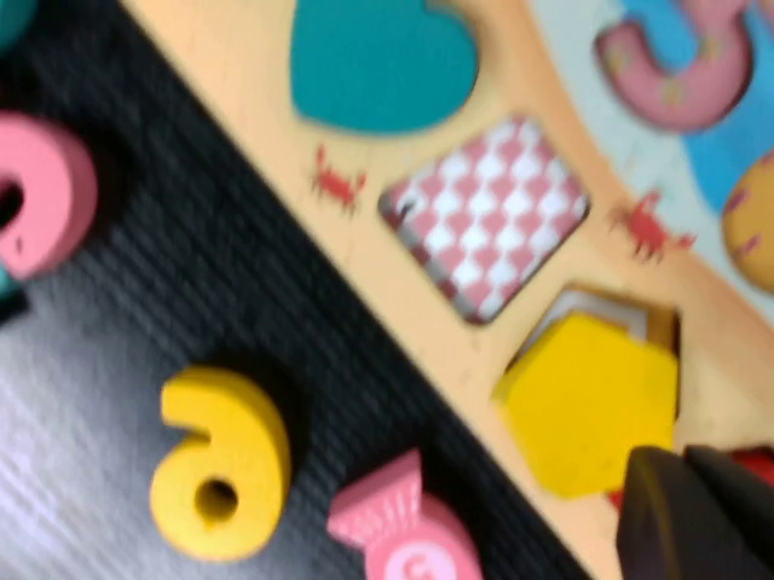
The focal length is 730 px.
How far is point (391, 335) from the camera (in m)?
0.155
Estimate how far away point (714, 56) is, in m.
0.137
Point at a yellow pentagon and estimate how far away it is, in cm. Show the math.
Position in the image: (593, 399)
Endpoints: (524, 456), (659, 347)
Span in pixels = sqrt((659 - 524)**2 + (456 - 347)**2) = 174 px
Actual span ~ 3.4 cm
Depth = focal length * actual span / span in pixels = 730 * 3.4 / 174 = 14.3 cm
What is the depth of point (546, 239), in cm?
14.8
